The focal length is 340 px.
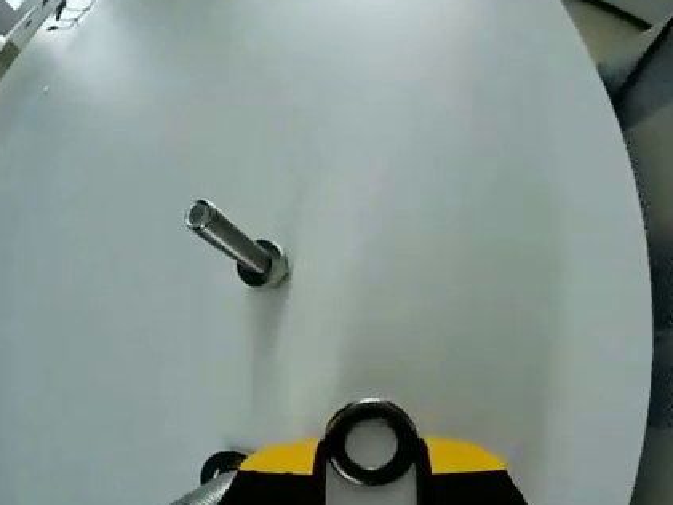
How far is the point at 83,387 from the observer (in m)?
0.145

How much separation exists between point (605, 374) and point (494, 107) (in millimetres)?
146

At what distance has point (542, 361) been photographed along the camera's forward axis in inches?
4.58

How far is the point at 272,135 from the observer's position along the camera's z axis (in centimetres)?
17.0

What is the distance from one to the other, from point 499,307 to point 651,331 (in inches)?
3.52

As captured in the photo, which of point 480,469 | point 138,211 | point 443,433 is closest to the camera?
point 480,469

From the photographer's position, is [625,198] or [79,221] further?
[79,221]

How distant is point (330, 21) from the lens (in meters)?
0.199

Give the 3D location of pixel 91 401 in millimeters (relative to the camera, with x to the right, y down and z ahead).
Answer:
(-144, 79, 142)

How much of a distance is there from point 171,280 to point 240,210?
0.161 feet

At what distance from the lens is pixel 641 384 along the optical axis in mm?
102

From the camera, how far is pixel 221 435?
127mm

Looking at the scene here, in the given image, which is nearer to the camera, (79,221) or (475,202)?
(475,202)

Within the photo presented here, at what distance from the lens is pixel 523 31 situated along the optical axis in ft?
0.582

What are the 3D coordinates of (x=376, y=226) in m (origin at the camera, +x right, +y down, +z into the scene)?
(0.017, -0.012, 0.145)

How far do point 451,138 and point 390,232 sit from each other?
0.060 meters

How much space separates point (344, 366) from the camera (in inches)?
5.09
